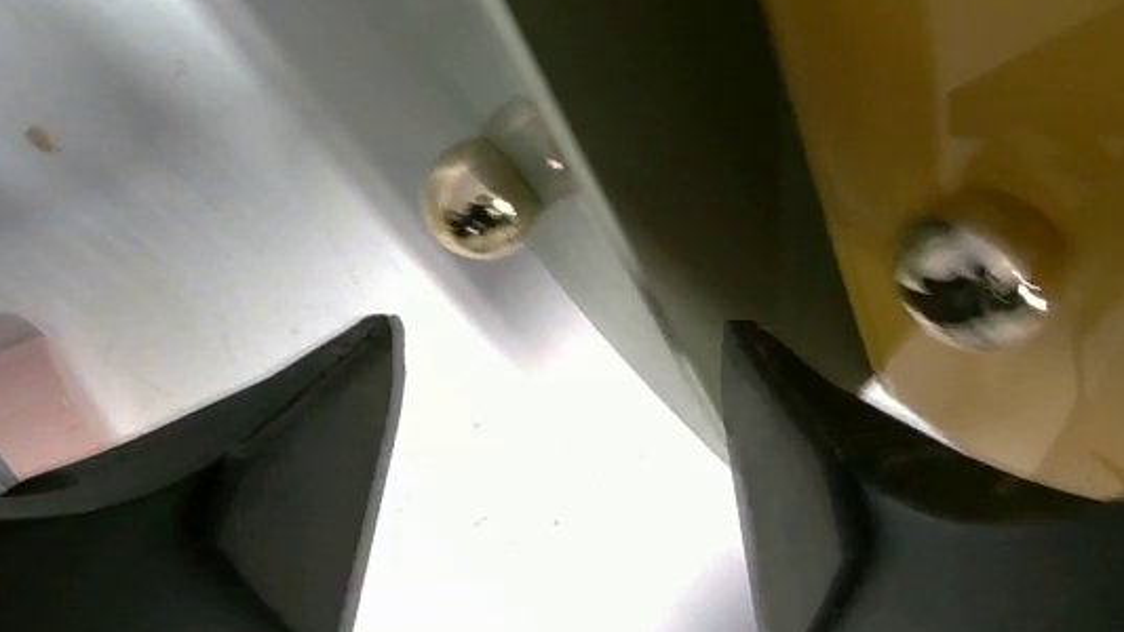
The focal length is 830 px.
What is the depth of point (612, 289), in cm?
15.9
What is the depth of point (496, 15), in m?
0.100
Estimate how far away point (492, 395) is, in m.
0.277
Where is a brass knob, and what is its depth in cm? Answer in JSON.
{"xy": [481, 209], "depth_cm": 15.5}
